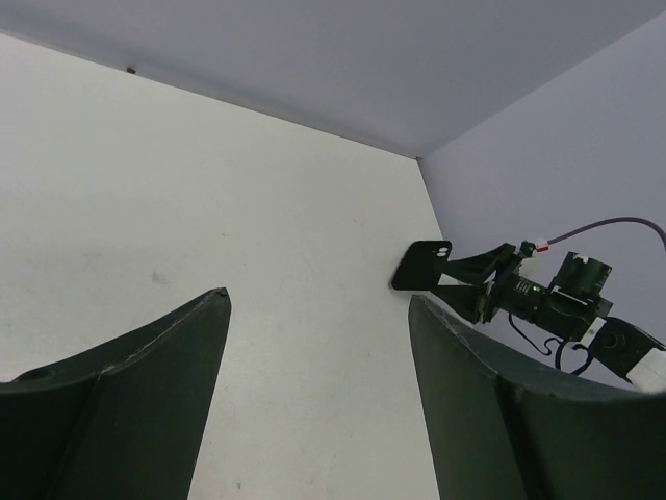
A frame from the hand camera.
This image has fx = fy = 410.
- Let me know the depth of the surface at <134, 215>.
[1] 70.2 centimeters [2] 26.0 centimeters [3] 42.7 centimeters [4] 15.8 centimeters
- [3]
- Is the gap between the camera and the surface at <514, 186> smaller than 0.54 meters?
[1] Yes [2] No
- [2]
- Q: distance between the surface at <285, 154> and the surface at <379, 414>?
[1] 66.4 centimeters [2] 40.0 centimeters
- [2]
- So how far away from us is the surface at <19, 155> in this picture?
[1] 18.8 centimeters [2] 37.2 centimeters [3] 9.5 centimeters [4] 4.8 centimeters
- [2]
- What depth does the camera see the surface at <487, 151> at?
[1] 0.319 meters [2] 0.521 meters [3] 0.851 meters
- [3]
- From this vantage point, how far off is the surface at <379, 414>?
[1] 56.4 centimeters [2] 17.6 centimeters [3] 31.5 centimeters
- [1]
